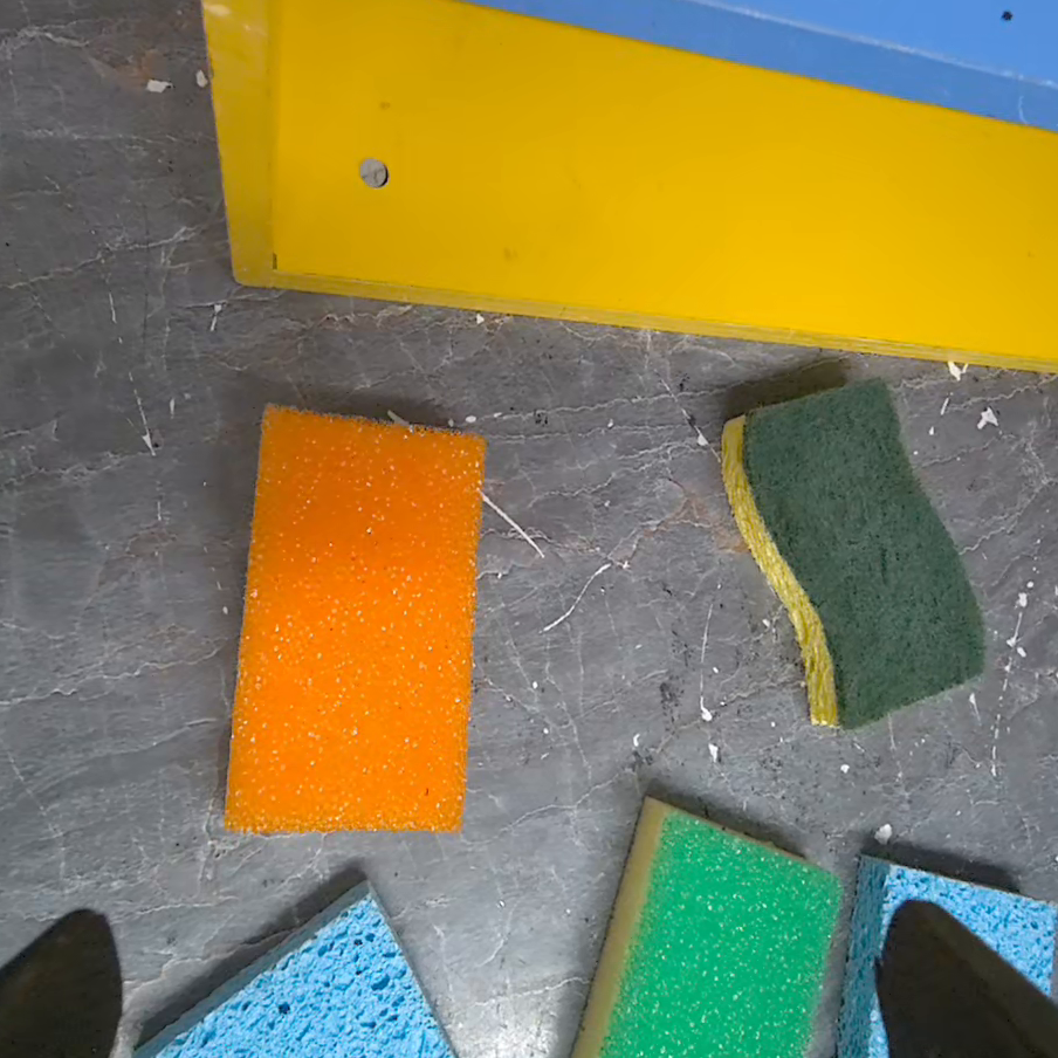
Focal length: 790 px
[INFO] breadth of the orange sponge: 67 mm
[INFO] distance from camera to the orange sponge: 229 mm
